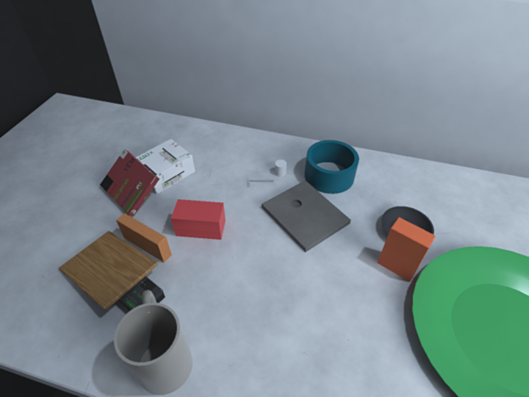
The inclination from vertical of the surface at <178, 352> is 0°.
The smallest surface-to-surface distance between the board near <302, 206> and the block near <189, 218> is 66 mm.
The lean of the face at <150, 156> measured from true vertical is 90°.
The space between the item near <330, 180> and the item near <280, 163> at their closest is 34 mm.
